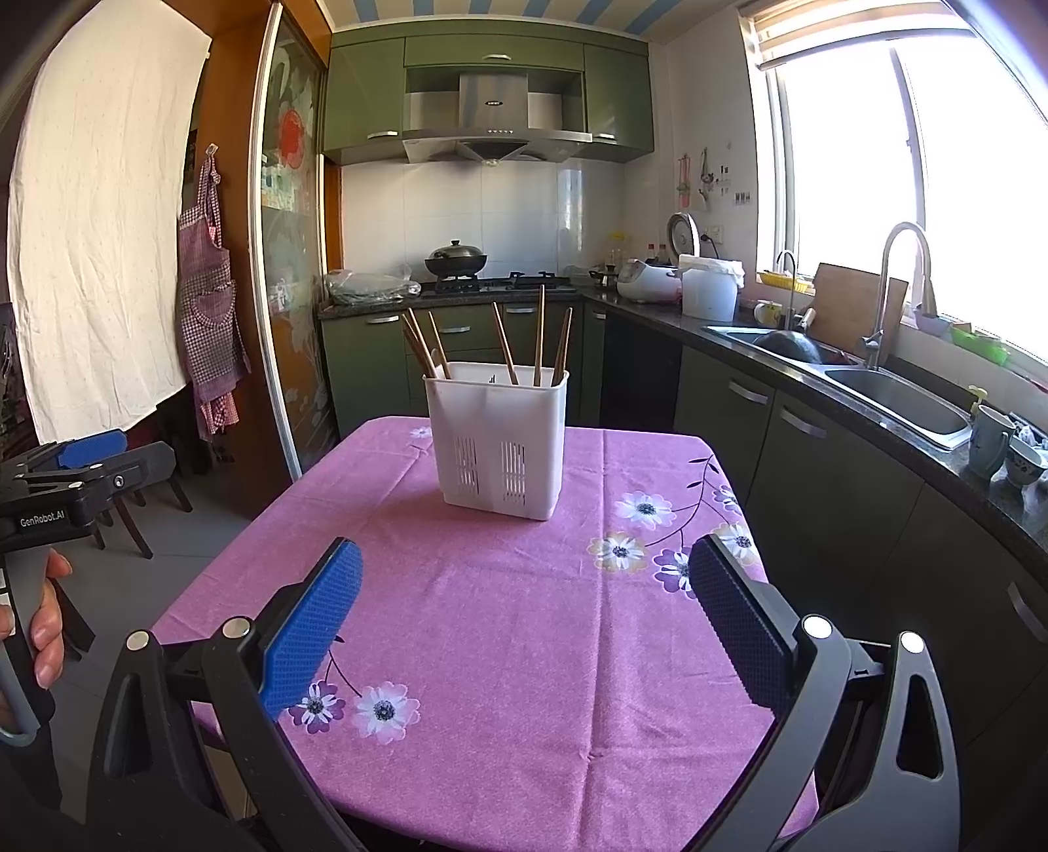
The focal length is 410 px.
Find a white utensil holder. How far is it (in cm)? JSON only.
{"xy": [496, 433], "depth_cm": 40.2}
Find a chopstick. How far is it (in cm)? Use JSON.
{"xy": [536, 371], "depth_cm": 41.9}
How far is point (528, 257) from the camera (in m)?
2.244
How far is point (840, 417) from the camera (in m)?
0.550
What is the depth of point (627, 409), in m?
1.542
